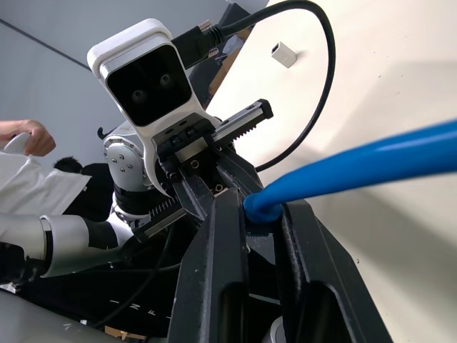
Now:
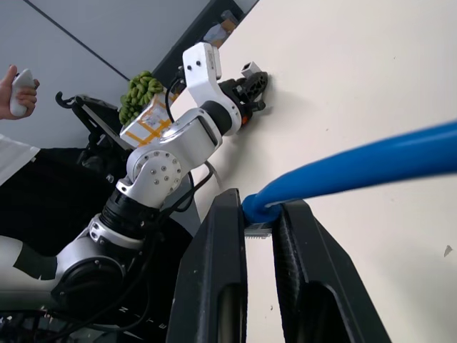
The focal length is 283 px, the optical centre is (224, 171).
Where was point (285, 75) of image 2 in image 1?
[318, 46]
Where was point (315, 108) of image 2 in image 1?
[358, 65]
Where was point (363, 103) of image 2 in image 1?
[412, 42]
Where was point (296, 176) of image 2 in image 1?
on the gripper
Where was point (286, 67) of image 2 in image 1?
[317, 38]
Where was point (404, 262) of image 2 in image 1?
out of view
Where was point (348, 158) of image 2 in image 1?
on the gripper
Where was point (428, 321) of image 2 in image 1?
out of view
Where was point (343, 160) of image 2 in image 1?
on the gripper
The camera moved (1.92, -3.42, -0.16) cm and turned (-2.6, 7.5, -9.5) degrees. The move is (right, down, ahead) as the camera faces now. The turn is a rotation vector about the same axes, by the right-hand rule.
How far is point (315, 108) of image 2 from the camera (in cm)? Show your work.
Same point in image 1: (358, 65)
Lens distortion: small
Without the rotation = (358, 65) rotated by (2.6, -7.5, 9.5) degrees = (333, 76)
Shift in y = 76 - 108 = -32 px
Pixels from centre = 76 - 171 = -95 px
Depth = (focal length × move down - pixels from centre × move ahead) / shift = (283 × (-3.42) - (-95) × (-0.16)) / (-32) = (-967.86 - 15.2) / (-32) = -983.06 / (-32) = 30.7 cm
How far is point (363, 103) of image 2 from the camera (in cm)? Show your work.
Same point in image 1: (412, 42)
Lens distortion: small
Without the rotation = (412, 42) rotated by (2.6, -7.5, 9.5) degrees = (384, 65)
Shift in y = 65 - 103 = -38 px
Pixels from centre = 65 - 171 = -106 px
Depth = (focal length × move down - pixels from centre × move ahead) / shift = (283 × (-3.42) - (-106) × (-0.16)) / (-38) = (-967.86 - 16.96) / (-38) = -984.82 / (-38) = 25.9 cm
